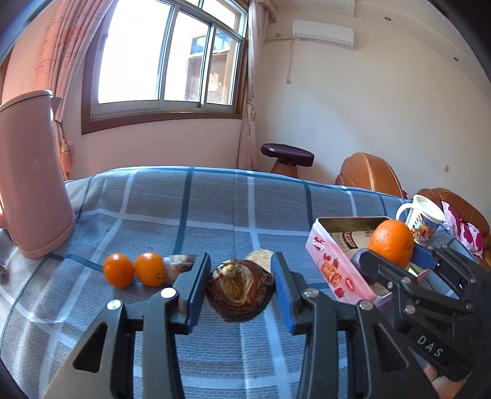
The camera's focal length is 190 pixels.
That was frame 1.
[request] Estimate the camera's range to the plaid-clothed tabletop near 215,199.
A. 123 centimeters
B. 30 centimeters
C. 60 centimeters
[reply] B.
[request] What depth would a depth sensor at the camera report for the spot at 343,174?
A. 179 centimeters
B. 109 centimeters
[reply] A.
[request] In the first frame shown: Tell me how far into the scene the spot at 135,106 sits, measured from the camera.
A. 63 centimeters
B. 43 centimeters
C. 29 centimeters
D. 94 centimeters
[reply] D.
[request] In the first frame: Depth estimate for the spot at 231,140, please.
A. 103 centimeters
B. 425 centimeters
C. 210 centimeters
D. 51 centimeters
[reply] C.
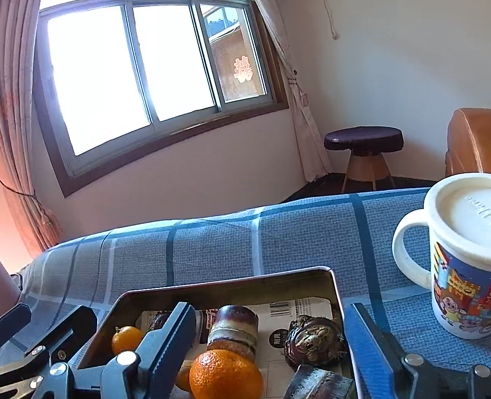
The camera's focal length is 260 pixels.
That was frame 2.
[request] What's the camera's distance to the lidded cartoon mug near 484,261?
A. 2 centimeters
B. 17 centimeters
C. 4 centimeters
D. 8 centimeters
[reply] D.
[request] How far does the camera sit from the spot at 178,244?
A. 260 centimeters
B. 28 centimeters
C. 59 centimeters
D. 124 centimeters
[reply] B.
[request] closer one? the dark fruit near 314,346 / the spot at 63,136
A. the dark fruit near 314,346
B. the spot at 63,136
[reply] A.
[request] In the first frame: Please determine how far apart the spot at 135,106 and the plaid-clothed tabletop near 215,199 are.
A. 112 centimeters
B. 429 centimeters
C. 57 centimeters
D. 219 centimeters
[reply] A.
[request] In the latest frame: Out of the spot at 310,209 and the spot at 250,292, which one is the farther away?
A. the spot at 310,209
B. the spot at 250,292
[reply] A.
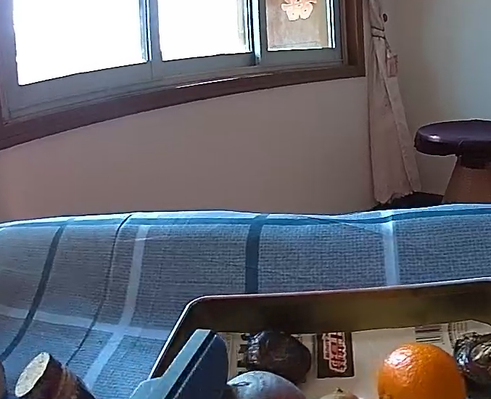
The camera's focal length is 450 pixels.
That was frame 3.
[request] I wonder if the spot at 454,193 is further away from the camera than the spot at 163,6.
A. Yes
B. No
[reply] A.
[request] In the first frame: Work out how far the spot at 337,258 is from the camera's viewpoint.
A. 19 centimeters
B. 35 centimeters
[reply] A.
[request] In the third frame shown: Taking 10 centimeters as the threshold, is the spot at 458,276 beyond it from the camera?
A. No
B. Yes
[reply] B.
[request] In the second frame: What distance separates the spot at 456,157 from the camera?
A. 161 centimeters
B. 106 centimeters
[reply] B.
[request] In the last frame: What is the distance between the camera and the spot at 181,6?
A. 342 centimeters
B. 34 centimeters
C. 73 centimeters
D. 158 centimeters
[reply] D.
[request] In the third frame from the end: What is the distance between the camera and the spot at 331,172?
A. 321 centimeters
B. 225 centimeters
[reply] B.
